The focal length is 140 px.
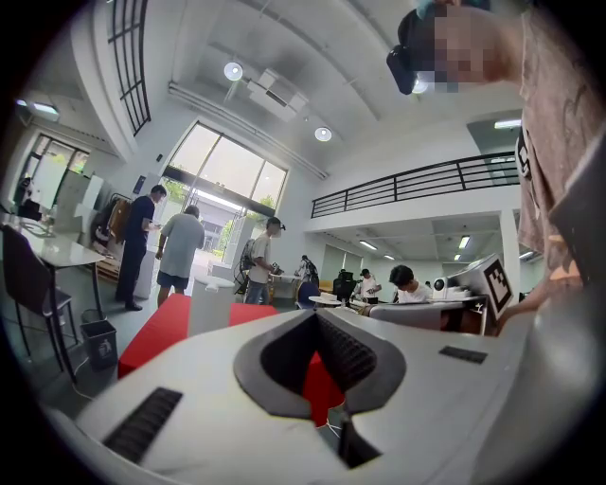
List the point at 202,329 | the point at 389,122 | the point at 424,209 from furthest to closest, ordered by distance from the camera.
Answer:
the point at 389,122 > the point at 424,209 > the point at 202,329

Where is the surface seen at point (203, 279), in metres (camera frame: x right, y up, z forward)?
(-0.269, -0.104, 0.308)

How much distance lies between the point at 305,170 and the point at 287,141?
1138 millimetres

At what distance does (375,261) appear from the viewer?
648.4 centimetres

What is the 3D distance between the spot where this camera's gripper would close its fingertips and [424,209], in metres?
3.008

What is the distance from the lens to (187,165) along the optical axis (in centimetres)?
267.5

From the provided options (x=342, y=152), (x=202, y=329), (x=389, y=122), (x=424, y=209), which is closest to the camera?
(x=202, y=329)

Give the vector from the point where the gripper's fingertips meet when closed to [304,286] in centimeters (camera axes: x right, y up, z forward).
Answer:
(-8.9, -79.2, 235.8)

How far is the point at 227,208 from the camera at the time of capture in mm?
3498

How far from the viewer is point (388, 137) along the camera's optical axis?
318.4 centimetres

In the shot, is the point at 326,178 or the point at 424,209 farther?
the point at 326,178

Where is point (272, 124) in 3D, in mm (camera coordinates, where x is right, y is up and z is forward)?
(-1099, 3434, 3522)

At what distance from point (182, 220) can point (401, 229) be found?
4195 millimetres

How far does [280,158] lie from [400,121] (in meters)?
3.652

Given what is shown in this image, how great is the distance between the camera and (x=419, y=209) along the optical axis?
7.356 ft

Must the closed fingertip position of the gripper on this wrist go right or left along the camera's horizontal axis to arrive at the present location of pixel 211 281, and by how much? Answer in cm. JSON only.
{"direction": "left", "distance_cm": 25.5}

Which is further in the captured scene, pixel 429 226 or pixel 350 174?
pixel 350 174

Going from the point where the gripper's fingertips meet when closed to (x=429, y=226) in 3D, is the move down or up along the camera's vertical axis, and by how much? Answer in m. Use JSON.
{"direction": "up", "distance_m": 0.323}

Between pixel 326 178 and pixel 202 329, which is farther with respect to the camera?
pixel 326 178

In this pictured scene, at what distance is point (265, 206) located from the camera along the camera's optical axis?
154.74 inches

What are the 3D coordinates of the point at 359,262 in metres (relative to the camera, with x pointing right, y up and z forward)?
(2.457, -1.156, 6.698)

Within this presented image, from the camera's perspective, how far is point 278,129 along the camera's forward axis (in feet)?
12.083

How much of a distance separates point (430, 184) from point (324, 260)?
4.220m

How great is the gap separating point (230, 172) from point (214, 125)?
144.6 centimetres

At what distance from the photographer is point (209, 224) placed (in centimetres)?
321.1

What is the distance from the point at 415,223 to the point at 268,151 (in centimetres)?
427.0

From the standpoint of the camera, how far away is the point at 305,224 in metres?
4.697
